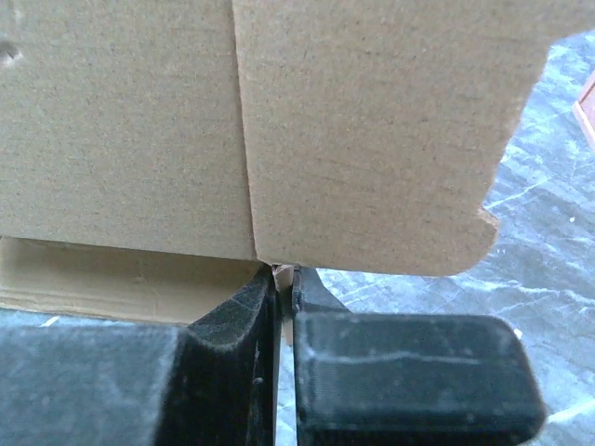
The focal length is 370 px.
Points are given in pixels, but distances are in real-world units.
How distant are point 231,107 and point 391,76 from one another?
1.22 inches

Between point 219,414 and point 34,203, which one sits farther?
point 34,203

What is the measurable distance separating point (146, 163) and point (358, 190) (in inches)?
1.92

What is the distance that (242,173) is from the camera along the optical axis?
81mm

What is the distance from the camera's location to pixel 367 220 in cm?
8.4

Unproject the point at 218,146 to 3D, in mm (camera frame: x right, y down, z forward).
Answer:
(-18, -16, 78)

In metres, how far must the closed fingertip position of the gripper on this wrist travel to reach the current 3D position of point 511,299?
0.11

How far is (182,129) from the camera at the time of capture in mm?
77

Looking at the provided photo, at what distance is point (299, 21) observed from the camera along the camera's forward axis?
5.9 centimetres

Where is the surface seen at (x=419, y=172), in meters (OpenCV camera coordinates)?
(0.023, -0.010, 0.074)

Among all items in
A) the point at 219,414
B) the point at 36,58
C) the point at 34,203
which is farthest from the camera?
the point at 34,203

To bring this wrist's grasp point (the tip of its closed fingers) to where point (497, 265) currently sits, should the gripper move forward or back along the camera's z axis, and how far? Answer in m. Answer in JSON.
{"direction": "forward", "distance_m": 0.035}

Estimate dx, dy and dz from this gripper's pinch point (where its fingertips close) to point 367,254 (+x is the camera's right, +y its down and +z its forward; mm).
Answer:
(19, -8, -59)

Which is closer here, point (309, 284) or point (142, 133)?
point (142, 133)

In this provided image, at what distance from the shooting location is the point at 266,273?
12.4 cm

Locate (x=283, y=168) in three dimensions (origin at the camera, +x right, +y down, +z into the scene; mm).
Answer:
(-5, -11, 79)

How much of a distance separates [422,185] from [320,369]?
5.4cm

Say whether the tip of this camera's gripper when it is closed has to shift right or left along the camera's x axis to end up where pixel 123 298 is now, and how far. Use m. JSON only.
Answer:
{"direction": "left", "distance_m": 0.068}

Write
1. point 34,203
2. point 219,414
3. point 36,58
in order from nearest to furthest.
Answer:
point 219,414
point 36,58
point 34,203

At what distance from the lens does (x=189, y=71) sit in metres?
0.07

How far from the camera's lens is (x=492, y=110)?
6.3 cm

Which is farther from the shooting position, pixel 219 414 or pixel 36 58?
pixel 36 58

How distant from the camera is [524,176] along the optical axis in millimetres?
211

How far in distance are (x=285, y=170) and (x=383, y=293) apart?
0.12 meters

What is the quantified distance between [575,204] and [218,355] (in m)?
0.22

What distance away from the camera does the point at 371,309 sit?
178 mm
